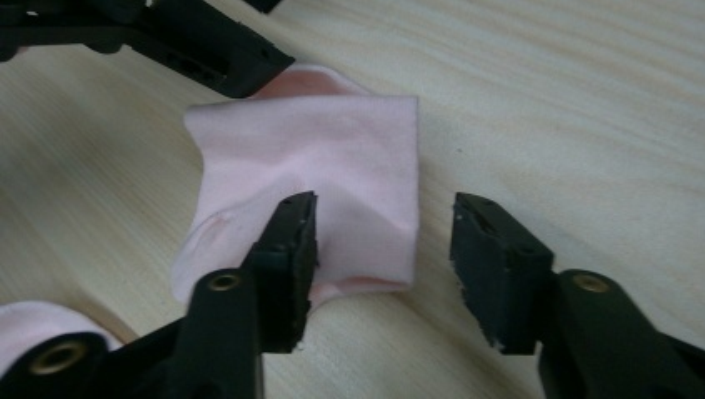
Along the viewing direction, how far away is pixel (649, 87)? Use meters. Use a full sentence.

Pixel (649, 87) sits 0.118 m from the camera.

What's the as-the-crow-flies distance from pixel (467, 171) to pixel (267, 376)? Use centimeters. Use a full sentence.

A string stretched from pixel (467, 171) to pixel (267, 376) would measure 10.1 cm.

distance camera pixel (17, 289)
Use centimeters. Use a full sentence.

In this image, the depth of pixel (17, 289) is roughly 16.6 cm.

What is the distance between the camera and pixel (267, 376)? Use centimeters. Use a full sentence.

The estimated depth of pixel (267, 376) from the camera is 12.8 cm.

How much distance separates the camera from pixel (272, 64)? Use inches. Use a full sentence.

Along the camera's viewing axis, pixel (272, 64) is 4.3 in out.

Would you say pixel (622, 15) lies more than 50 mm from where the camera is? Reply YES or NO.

YES

